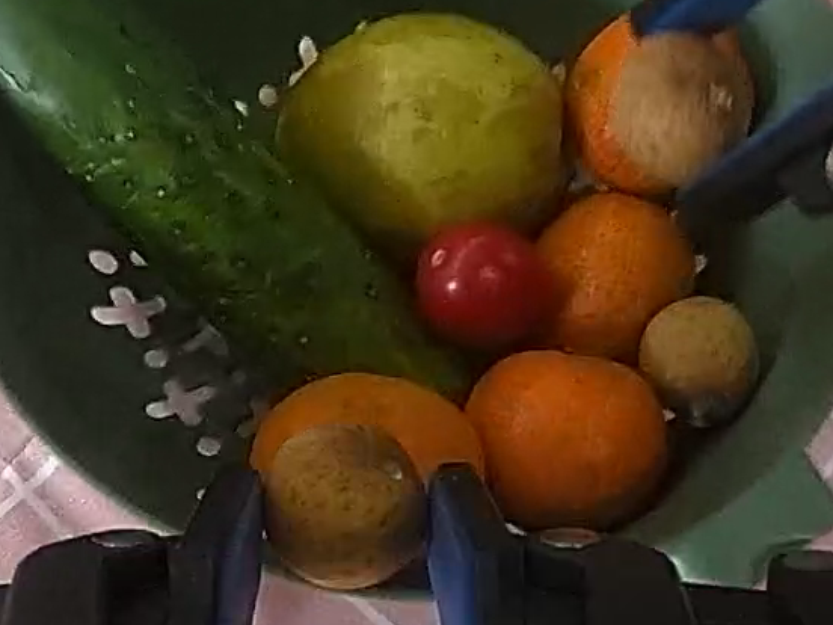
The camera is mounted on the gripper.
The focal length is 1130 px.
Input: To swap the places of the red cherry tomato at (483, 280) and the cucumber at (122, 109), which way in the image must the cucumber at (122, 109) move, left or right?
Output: right
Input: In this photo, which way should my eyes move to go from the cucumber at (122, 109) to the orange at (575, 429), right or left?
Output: right
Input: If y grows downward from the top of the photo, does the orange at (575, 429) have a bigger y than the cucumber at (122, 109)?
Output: yes
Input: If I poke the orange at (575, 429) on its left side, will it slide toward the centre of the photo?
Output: no
